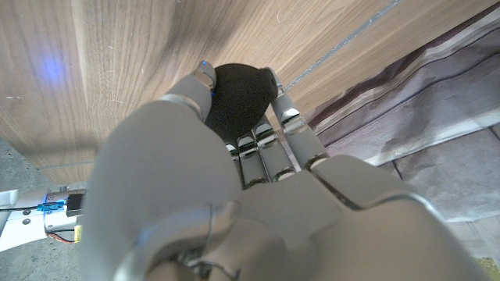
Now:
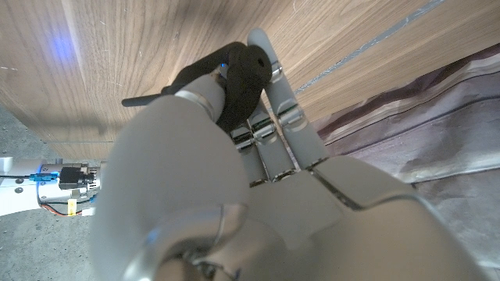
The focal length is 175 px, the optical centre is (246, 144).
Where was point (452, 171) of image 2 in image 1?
[423, 144]
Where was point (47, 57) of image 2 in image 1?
[54, 83]
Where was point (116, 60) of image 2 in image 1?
[119, 79]
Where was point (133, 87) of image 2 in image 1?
[133, 102]
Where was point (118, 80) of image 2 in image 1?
[119, 98]
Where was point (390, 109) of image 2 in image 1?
[366, 97]
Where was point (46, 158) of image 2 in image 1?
[35, 187]
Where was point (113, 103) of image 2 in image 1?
[112, 120]
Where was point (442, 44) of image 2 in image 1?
[401, 38]
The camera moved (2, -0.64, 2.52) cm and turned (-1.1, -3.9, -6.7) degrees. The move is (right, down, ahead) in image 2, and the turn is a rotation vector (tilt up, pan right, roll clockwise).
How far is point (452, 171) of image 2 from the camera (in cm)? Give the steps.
In image 1: (423, 144)
Lens distortion: small
Corrected for the turn = (423, 144) rotated by (1.1, 3.9, 6.7) degrees = (448, 163)
Shift in y = 163 − 171 = -8 px, too small to triangulate
Depth ≈ 35.5 cm
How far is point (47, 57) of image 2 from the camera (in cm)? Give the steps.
In image 1: (54, 83)
Lens distortion: small, but non-square pixels can throw off triangulation
Depth ≈ 20.4 cm
